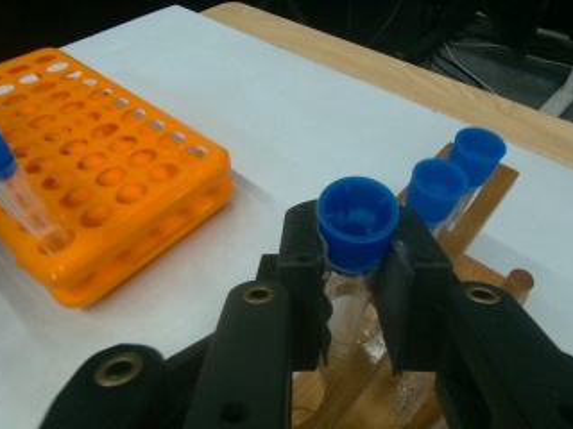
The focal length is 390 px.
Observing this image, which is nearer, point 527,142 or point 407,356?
point 407,356

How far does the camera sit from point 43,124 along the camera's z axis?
285 mm

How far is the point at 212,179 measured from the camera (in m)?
0.242

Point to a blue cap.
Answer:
(357, 222)

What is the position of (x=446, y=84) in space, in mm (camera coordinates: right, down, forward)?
(175, -142, 413)

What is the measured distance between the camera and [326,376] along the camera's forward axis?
10.2cm

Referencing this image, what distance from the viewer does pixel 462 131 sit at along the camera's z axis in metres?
0.125

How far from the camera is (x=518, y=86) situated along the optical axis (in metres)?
1.483

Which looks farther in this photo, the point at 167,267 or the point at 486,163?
the point at 167,267

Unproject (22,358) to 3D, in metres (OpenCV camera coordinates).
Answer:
(-0.142, 0.078, 0.217)

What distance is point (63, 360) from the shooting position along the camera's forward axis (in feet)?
0.703

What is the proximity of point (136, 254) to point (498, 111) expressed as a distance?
0.355 meters

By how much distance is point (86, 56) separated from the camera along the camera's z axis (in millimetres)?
450

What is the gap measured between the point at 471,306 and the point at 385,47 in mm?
1594

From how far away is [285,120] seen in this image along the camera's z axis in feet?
1.143

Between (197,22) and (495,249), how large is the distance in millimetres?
444

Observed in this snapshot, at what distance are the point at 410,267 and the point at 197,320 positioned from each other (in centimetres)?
17.6
